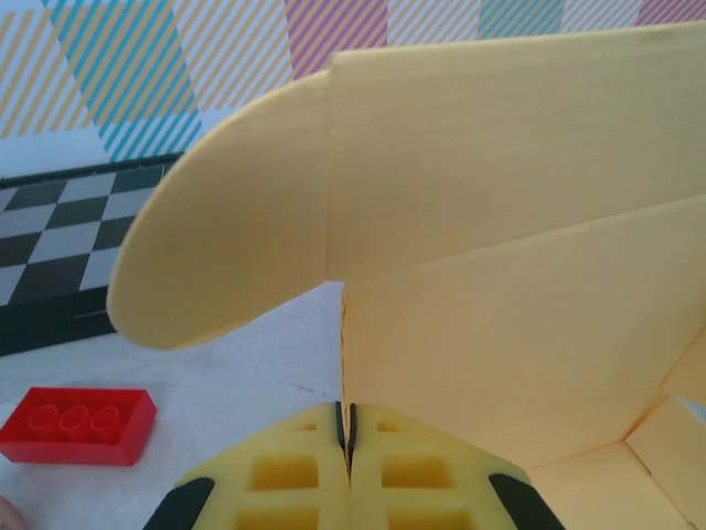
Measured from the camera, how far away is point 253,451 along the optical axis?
0.070m

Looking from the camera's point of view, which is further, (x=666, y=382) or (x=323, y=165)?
(x=666, y=382)

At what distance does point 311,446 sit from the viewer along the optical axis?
0.071 meters

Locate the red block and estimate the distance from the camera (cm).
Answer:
(77, 423), 21.0 cm

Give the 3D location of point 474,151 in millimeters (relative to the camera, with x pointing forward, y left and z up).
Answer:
(69, -20, 18)

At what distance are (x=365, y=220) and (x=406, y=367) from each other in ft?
0.166

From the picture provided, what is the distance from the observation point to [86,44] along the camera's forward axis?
33.5cm

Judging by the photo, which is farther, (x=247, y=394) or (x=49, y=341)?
(x=49, y=341)

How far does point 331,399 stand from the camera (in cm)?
23.9

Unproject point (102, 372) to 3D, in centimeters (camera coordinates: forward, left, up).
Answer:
(26.0, 14.8, -6.4)

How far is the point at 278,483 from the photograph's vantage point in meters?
0.072

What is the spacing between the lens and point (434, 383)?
11.7cm

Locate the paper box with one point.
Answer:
(496, 220)

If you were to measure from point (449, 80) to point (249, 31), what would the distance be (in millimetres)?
354

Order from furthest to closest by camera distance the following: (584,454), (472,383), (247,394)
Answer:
(247,394), (584,454), (472,383)

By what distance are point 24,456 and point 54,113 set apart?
0.918ft

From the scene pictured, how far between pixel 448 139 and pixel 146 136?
388 mm

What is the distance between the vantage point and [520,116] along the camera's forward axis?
0.220 ft

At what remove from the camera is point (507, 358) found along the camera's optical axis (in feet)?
0.396
